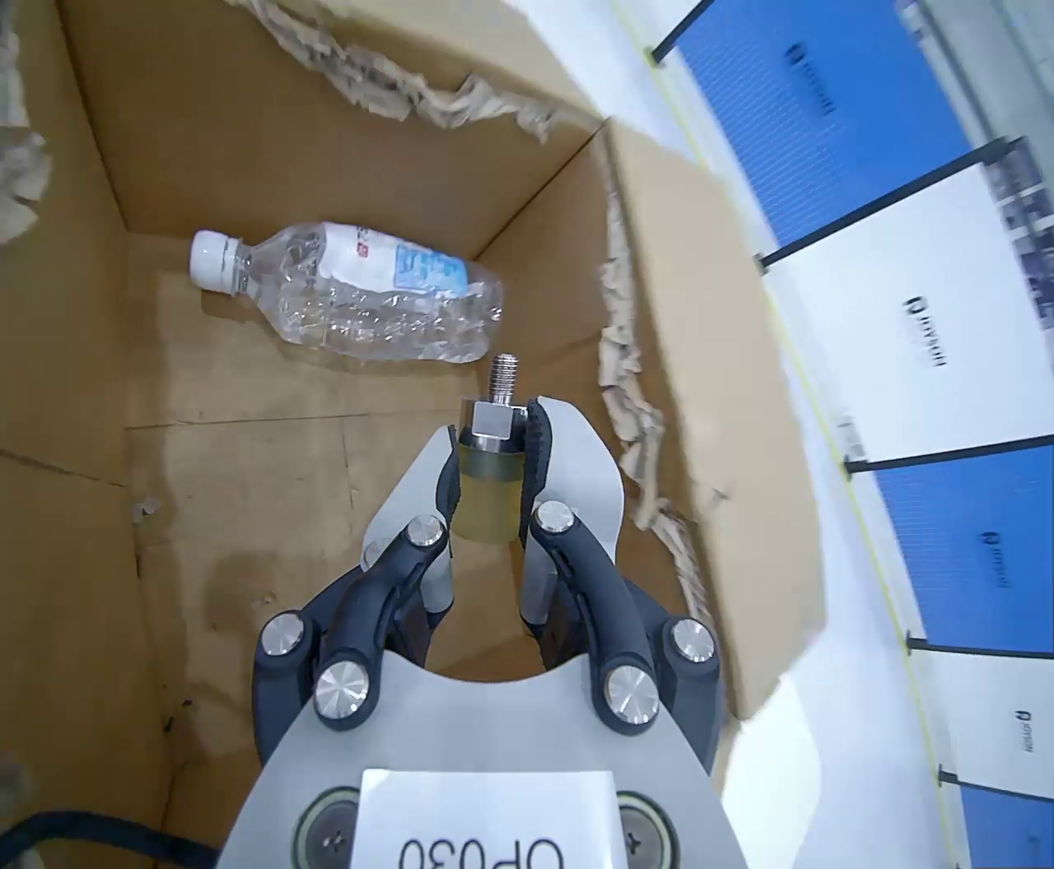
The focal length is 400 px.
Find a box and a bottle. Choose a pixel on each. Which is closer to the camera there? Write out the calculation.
Box: at (174, 116), depth: about 16.4 cm
Bottle: at (352, 290), depth: about 23.8 cm
Depths: 16.4 < 23.8
Answer: box
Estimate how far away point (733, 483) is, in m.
0.20
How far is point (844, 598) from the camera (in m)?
1.97
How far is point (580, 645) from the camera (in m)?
0.07
